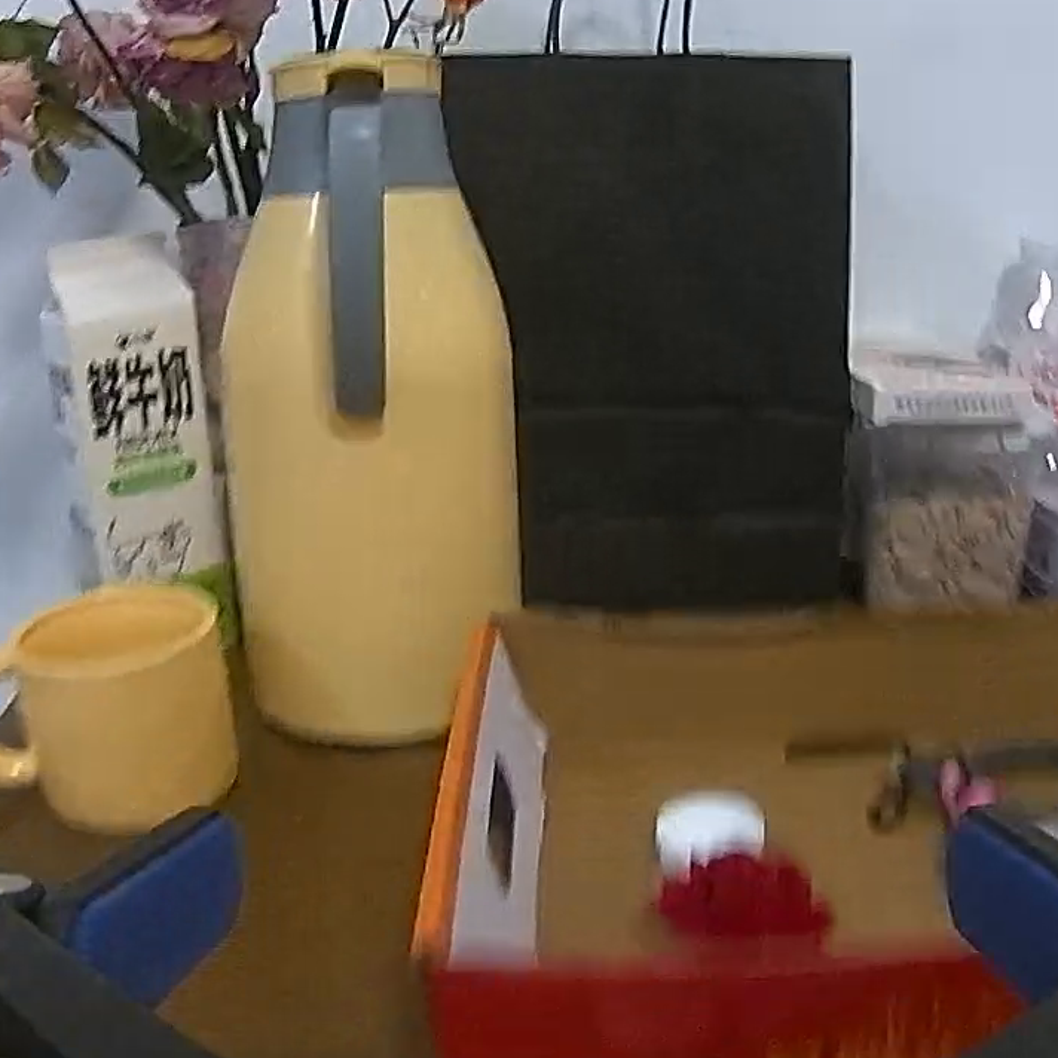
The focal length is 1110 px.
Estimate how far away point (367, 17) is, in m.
0.649
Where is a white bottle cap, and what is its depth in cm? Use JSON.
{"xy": [696, 826], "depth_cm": 40.3}
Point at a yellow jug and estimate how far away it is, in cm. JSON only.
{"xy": [366, 343], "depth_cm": 42.7}
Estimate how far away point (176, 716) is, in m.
0.432
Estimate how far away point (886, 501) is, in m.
0.631
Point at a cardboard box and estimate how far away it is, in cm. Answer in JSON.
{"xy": [565, 1002], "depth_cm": 26.2}
